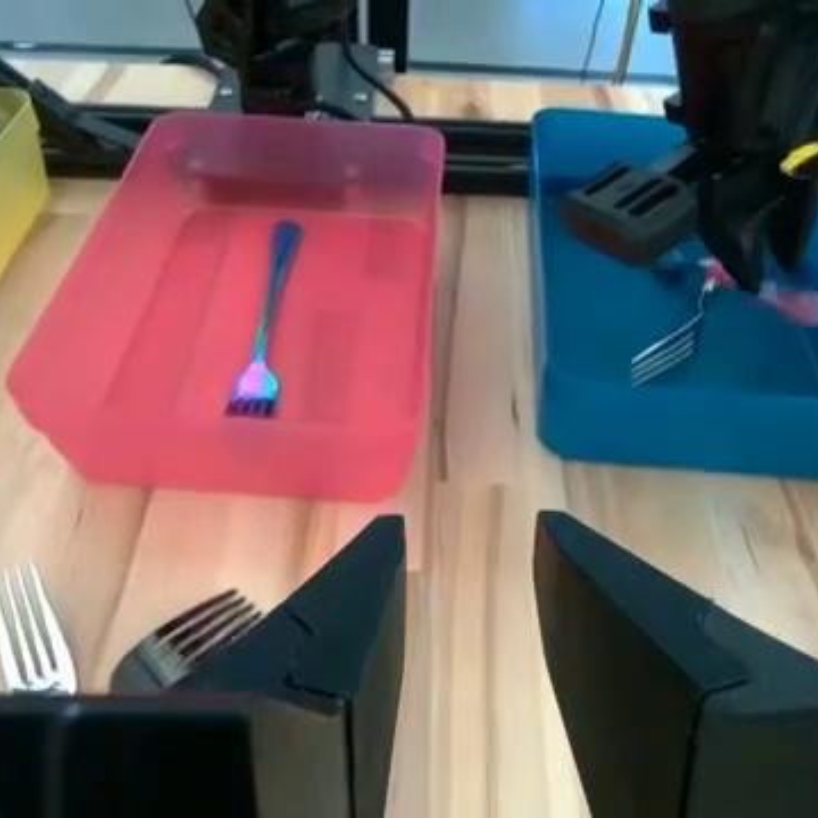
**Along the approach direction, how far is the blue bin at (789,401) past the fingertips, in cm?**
It's 21.5 cm.

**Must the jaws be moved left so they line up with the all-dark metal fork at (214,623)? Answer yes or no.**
Yes

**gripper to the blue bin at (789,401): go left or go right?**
For the blue bin at (789,401), it's right.

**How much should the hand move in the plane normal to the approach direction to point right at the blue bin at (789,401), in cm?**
It's 16.1 cm right and 5.5 cm down.

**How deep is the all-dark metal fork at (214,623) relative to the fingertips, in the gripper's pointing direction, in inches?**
6.6 in or so.

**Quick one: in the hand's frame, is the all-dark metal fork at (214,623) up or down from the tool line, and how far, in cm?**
It's 14.0 cm down.

